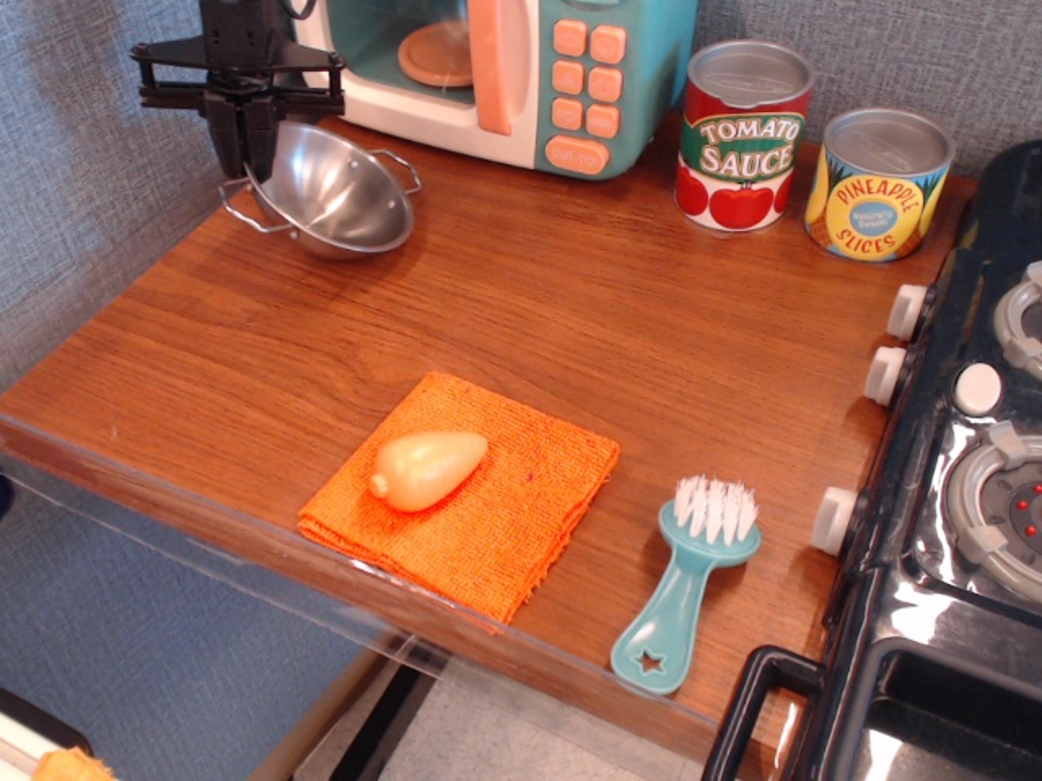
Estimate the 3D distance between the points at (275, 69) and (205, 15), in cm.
4.0
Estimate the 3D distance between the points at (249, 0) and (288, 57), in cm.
3.7
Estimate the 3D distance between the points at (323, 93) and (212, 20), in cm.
6.4
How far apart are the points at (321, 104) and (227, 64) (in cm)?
5.0
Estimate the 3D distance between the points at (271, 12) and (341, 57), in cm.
4.4
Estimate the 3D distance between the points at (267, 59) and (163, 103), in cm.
5.9
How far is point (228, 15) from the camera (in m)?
0.466
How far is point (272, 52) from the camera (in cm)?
49.6
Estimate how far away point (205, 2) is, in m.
0.460
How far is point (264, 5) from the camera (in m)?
0.478
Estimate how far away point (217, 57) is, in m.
0.479
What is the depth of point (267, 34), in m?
0.490
